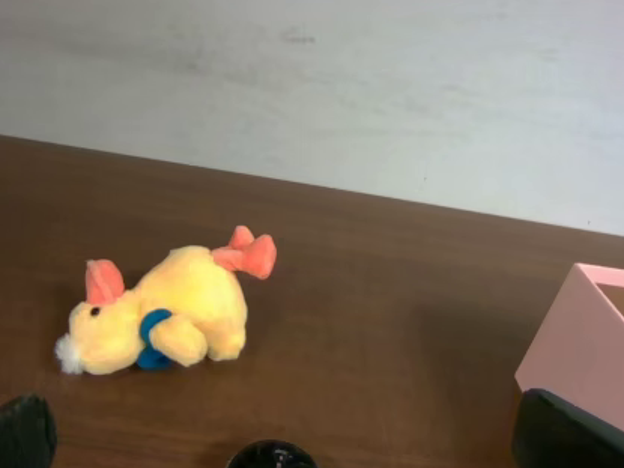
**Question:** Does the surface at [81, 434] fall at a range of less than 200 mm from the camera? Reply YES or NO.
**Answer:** NO.

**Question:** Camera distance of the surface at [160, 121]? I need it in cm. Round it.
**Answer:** 59 cm.

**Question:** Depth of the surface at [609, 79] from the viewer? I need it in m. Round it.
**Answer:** 0.55 m.

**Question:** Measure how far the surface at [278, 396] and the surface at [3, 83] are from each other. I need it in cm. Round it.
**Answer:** 52 cm.

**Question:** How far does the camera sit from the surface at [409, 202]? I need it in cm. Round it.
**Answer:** 63 cm.

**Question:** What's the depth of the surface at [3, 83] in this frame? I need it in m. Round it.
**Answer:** 0.57 m.

